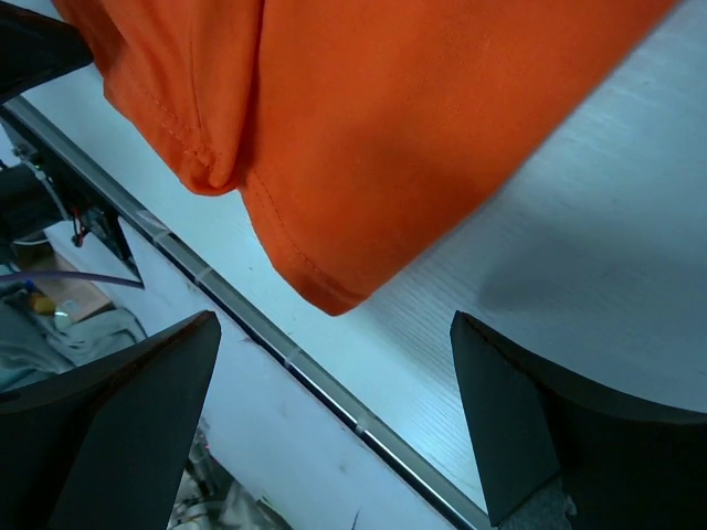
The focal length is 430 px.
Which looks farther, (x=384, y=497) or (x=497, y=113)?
(x=384, y=497)

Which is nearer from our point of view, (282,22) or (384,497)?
(282,22)

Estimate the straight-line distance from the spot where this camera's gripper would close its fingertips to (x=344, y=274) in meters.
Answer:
0.022

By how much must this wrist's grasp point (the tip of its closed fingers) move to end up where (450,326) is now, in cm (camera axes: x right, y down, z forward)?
(4.3, 0.4, 1.3)

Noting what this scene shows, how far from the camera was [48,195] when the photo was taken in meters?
0.397

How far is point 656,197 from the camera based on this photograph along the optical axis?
93mm

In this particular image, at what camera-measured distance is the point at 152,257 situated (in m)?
0.353

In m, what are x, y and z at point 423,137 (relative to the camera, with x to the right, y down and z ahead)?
(0.019, -0.037, 0.120)

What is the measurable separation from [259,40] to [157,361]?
102 millimetres

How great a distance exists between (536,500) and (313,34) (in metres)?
0.128

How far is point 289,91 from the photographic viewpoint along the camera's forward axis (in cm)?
14.2

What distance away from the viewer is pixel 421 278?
0.522ft

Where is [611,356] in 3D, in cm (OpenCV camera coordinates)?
(7.4, 2.4, 12.2)

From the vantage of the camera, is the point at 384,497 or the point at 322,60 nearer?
the point at 322,60

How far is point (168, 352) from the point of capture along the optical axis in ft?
0.351

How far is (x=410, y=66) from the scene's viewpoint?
11.2 centimetres

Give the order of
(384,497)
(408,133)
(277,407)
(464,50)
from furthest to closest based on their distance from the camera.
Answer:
(277,407), (384,497), (408,133), (464,50)

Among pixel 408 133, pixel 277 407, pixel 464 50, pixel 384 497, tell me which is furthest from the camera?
pixel 277 407

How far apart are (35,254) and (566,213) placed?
88.2 centimetres

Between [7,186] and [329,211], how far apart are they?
0.380 m

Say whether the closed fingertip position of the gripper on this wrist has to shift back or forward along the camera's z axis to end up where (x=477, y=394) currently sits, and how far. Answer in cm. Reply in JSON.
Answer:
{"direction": "back", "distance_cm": 3.0}

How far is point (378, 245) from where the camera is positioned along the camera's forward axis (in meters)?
0.148

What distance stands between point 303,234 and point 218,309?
170mm

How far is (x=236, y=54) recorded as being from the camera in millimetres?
138

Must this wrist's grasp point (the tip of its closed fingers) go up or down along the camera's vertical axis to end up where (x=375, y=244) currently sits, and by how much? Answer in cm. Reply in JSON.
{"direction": "up", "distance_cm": 2.6}

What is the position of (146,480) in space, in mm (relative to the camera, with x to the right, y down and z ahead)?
(-47, 47, 96)
